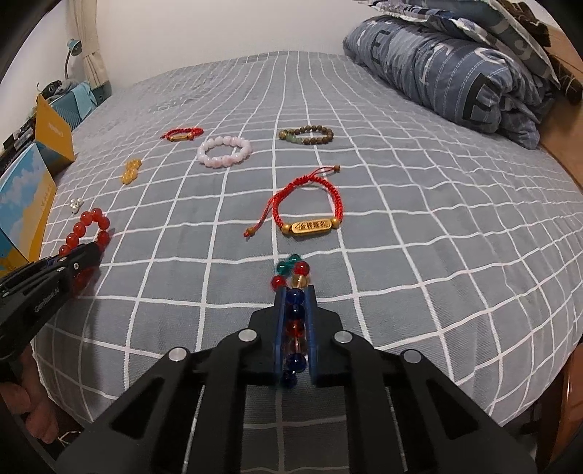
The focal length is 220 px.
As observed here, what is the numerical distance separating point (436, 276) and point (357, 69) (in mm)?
968

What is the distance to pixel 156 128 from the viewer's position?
36.7 cm

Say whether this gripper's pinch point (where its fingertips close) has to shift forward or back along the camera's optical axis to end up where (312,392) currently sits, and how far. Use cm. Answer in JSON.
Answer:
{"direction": "back", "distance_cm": 3.6}

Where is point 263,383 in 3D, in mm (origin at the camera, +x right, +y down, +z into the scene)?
(-11, 48, 62)

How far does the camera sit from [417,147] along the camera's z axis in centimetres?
25.8

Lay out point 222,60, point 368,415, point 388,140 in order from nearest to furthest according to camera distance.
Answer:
point 368,415
point 388,140
point 222,60

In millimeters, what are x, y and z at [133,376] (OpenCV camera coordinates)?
(-101, 85, 90)

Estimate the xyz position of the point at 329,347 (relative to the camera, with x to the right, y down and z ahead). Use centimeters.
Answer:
(1.2, 4.0, 7.4)

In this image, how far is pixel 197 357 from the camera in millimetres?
68

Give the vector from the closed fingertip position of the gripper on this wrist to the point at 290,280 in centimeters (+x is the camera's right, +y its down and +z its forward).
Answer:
(-0.5, -0.9, 0.9)

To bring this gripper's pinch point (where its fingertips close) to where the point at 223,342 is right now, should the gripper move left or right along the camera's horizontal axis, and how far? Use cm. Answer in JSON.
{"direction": "left", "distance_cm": 2.8}

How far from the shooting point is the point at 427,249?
0.505 feet

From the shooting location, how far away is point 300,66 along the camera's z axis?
28.77 inches

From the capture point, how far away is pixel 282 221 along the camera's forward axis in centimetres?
17.5

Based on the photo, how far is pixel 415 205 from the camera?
0.188 m

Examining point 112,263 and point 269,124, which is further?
point 269,124

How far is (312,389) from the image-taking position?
9.5cm

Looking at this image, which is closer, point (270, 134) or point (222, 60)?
point (270, 134)

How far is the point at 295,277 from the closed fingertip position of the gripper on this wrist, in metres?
0.013

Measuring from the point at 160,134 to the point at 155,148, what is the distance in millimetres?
82

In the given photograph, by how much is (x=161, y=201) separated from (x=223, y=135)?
149 millimetres

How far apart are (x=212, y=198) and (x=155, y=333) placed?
0.423ft

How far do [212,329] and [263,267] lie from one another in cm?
5.3

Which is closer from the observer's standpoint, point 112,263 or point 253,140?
point 112,263

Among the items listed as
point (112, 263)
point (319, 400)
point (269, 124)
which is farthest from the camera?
point (269, 124)

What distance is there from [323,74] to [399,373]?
0.903 m

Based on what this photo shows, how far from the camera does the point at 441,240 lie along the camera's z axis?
159 millimetres
